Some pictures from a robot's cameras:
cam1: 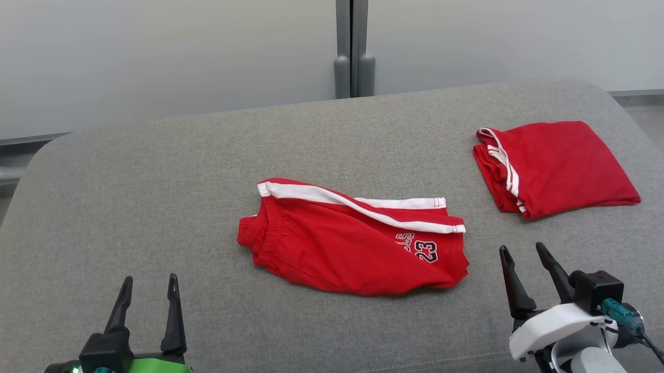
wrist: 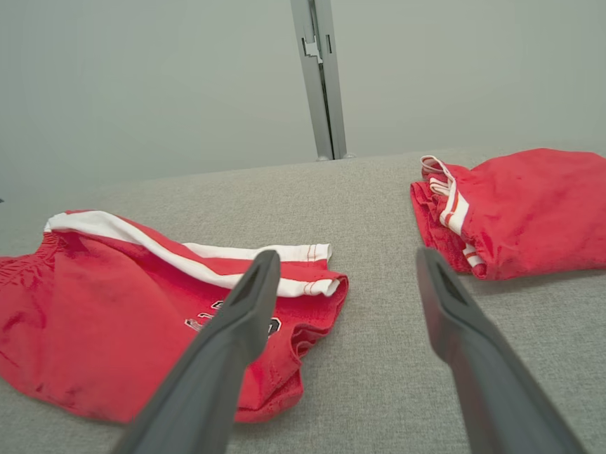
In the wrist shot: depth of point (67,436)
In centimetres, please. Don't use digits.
Twenty-two centimetres
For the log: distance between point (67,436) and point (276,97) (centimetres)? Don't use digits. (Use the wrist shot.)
Seventy-five centimetres
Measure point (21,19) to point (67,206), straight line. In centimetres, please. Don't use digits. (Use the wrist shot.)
Sixty-one centimetres
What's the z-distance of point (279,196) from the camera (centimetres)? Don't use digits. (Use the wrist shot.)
Forty-one centimetres
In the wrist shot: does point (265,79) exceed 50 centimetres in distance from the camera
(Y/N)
Y
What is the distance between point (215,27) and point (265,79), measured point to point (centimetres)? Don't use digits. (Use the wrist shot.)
Fourteen centimetres
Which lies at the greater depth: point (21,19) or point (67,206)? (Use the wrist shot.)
Point (21,19)
